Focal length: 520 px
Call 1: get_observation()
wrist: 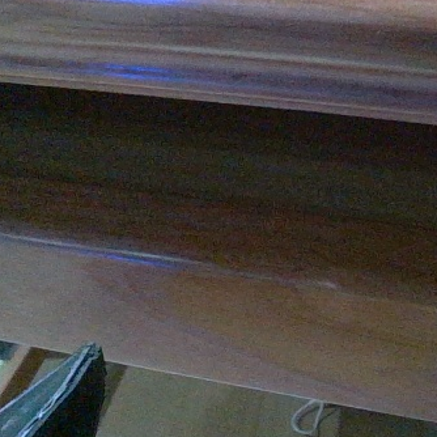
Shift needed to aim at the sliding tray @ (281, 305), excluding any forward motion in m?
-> 0.005 metres to the left; 0.006 metres up
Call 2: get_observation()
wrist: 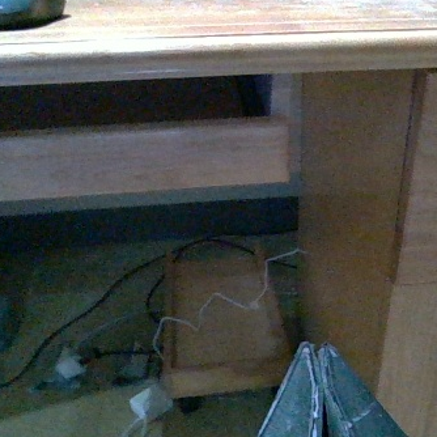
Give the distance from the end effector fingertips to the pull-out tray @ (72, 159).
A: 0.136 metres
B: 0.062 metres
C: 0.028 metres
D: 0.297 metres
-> D
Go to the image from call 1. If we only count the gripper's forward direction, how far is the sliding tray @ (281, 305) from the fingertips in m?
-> 0.011 metres
